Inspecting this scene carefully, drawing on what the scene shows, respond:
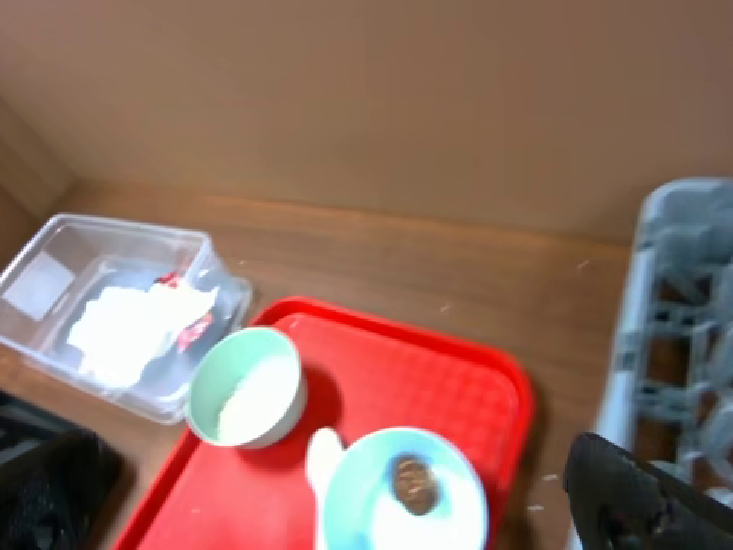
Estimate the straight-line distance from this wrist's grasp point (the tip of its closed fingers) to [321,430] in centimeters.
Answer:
36.3

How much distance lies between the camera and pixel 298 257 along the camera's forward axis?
599mm

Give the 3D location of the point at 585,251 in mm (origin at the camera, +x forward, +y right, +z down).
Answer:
(481, 206, -22)

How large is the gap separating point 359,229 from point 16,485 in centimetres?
53.3

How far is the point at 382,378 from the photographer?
0.467 metres

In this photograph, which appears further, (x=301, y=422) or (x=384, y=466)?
(x=301, y=422)

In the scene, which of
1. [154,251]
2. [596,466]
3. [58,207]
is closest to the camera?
[596,466]

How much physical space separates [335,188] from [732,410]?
42.4 cm

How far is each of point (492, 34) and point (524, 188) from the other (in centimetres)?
15.7

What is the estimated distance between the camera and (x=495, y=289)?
1.604 feet

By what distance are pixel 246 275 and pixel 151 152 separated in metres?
0.261

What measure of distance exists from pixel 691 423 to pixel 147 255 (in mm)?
598

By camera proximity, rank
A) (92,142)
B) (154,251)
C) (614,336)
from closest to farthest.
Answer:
(614,336)
(154,251)
(92,142)

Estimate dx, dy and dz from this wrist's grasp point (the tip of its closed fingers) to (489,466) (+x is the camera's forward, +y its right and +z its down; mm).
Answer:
(299, 102, 115)

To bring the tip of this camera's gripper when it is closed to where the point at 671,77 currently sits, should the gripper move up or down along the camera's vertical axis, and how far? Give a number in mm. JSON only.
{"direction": "up", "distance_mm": 163}

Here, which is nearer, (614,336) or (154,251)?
(614,336)

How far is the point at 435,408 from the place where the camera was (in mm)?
434

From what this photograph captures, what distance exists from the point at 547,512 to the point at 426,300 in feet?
0.703

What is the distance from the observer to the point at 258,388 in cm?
49.4

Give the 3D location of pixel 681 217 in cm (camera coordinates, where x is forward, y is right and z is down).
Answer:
(39.2, 23.9, -4.4)

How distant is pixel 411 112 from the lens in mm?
443

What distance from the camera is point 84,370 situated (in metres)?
0.554

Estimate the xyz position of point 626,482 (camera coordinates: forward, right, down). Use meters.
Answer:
(0.079, 0.040, 0.032)

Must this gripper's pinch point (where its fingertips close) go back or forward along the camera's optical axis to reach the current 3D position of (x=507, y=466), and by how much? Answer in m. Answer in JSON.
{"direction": "forward", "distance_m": 0.286}

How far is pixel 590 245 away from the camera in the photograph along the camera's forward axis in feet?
1.590

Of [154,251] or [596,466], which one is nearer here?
[596,466]

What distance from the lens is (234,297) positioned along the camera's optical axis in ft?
1.882
